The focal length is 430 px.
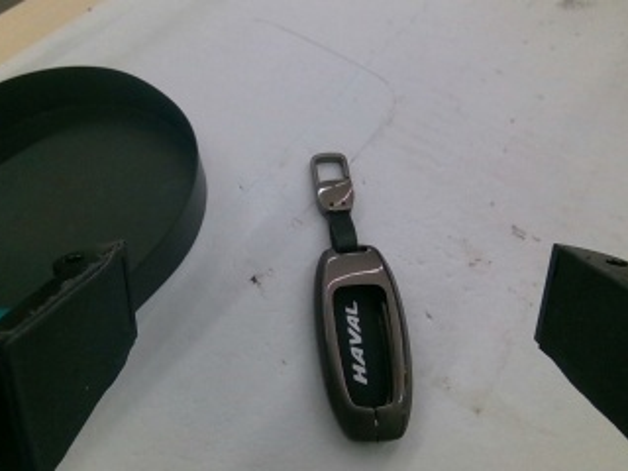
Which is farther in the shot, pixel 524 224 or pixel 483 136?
pixel 483 136

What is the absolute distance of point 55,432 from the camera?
6.2cm

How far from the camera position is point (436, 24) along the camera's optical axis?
12.85 inches

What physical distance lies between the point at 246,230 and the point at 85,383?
0.537 feet

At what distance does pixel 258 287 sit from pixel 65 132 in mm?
160

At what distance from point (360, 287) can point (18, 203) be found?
0.196 metres

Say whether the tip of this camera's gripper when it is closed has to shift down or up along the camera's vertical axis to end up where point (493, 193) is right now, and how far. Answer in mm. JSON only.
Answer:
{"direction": "up", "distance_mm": 32}

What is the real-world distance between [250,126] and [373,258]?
0.399ft

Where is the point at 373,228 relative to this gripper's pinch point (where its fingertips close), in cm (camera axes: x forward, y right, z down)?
(12.2, 2.9, -1.1)

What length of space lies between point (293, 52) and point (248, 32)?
0.131 ft

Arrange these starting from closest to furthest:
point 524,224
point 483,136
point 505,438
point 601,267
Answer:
point 601,267 < point 505,438 < point 524,224 < point 483,136

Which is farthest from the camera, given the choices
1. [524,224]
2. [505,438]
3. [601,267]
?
[524,224]

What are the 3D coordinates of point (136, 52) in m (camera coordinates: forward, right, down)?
(0.298, -0.127, -0.131)

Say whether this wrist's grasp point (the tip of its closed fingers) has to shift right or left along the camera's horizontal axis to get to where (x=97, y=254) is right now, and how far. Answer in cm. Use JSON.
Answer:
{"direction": "left", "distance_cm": 4.7}

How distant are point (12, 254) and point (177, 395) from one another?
12.0cm

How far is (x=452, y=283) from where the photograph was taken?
0.728 feet

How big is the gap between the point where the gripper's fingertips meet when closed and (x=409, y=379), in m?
0.094

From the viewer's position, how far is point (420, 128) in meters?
0.273

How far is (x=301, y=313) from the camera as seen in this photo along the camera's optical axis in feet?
0.690

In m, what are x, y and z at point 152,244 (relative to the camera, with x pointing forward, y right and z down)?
(0.223, -0.087, 0.005)

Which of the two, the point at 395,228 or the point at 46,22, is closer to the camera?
the point at 395,228

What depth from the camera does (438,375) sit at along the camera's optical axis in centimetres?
19.9

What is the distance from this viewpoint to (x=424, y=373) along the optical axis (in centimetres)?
19.9

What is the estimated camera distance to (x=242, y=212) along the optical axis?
9.32 inches

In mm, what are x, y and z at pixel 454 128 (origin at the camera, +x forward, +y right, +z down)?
(275, 89, -68)

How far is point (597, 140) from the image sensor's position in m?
0.275

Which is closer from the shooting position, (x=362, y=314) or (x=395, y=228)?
(x=362, y=314)
